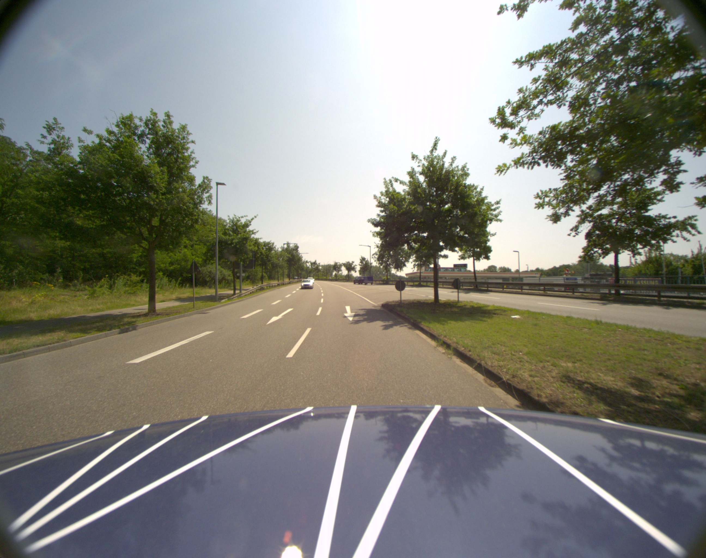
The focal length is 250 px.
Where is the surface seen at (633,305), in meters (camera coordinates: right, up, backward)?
(13.14, -1.09, -11.67)

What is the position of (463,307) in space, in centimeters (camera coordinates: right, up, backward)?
(526, -123, -1198)

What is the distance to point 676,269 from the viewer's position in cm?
2733

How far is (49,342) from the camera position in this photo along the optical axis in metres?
7.08

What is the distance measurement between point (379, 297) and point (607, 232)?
45.4ft

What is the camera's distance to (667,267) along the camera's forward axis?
27.4 m

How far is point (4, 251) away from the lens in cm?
1596

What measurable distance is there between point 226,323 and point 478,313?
10.6m

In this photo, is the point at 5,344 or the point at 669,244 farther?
the point at 669,244

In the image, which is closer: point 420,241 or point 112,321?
point 112,321

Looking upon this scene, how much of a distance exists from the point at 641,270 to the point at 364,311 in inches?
1438

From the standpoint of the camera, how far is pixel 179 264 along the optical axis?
91.6 feet

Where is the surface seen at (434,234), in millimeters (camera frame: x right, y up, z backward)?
(3788, 2241, -11710)

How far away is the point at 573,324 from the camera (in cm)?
721

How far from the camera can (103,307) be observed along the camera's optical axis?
13.9 meters

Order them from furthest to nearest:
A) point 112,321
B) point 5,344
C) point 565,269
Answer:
point 565,269
point 112,321
point 5,344

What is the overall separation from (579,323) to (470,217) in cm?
599

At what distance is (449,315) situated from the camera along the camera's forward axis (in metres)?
9.88

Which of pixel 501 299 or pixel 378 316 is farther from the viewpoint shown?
pixel 501 299

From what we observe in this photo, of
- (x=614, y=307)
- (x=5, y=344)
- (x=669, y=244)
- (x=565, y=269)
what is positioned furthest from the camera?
(x=565, y=269)

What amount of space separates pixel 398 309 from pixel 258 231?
56.7 feet

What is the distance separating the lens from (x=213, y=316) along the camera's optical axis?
12505mm

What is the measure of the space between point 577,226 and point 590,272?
17771 millimetres
